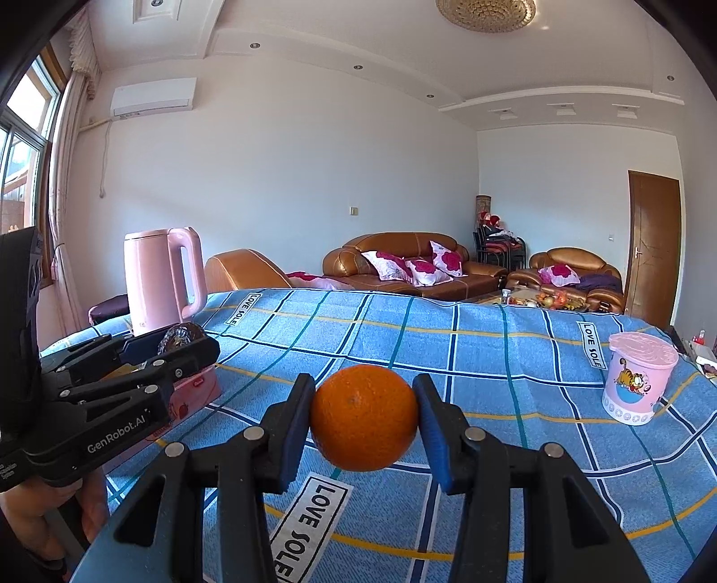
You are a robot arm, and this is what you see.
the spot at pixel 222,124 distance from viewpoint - 182 centimetres
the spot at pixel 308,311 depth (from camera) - 48 centimetres
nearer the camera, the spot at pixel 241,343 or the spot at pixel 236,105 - The spot at pixel 241,343
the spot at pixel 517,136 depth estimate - 323 centimetres
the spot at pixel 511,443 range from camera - 20 centimetres
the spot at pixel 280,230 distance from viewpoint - 242 centimetres
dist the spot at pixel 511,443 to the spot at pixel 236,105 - 288 centimetres
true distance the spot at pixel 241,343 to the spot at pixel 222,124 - 244 centimetres
